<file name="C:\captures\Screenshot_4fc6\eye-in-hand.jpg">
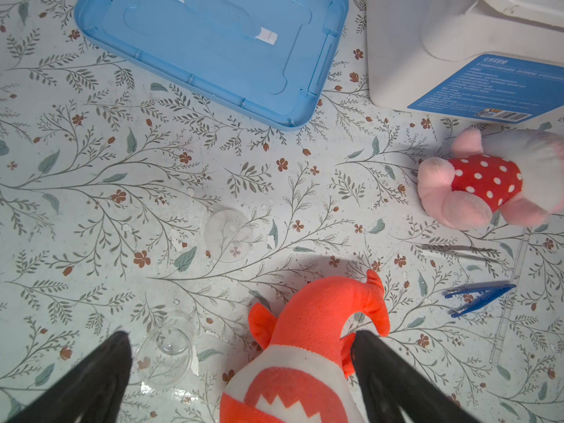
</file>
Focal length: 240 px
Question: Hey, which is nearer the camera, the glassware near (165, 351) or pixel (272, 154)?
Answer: The glassware near (165, 351)

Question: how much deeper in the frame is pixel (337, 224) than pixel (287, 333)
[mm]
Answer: 96 mm

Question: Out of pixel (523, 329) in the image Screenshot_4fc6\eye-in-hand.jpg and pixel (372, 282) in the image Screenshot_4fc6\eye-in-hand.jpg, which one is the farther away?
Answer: Pixel (523, 329) in the image Screenshot_4fc6\eye-in-hand.jpg

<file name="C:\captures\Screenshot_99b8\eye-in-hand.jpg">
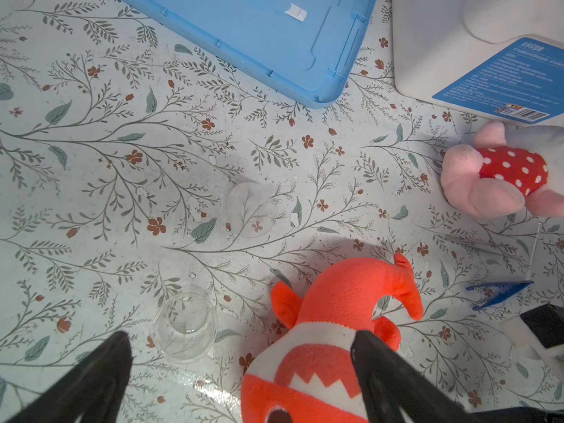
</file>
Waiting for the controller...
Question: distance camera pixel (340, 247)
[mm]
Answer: 302 mm

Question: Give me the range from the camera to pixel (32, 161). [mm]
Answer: 204 mm

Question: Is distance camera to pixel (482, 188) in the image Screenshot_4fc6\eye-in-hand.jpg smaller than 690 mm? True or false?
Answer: True

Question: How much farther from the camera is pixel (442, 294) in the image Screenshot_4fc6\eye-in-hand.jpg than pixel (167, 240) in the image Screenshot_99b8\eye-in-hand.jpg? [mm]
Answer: 120 mm

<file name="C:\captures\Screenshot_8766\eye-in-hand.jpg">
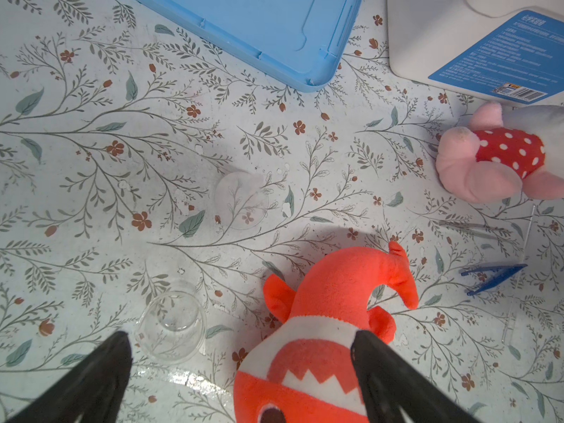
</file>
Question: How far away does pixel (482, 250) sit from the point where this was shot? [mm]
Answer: 366 mm

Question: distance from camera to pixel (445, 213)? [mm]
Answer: 355 mm

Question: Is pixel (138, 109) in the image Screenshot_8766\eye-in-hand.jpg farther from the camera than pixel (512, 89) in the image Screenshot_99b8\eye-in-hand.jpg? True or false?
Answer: False

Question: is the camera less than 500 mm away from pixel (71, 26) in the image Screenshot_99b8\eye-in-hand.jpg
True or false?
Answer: True

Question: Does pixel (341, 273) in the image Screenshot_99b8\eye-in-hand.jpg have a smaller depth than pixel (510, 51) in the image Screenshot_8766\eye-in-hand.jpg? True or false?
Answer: True

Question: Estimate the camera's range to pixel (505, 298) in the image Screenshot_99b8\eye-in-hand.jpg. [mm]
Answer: 358 mm

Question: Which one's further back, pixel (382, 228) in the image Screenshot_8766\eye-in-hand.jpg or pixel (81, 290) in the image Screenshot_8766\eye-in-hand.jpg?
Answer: Pixel (382, 228) in the image Screenshot_8766\eye-in-hand.jpg

